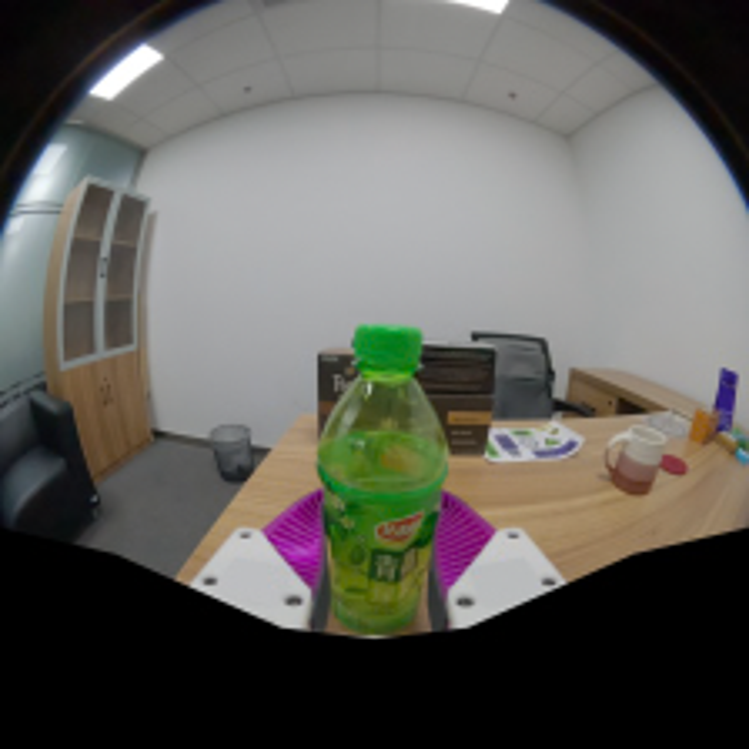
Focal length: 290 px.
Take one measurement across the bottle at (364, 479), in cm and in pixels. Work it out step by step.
Real size ≈ 4.3 cm
Endpoints: (322, 479), (443, 479)
Size in pixels = 443 - 322 = 121 px
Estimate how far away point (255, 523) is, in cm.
25.4
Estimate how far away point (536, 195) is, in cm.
143.3
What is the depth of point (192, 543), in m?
1.001
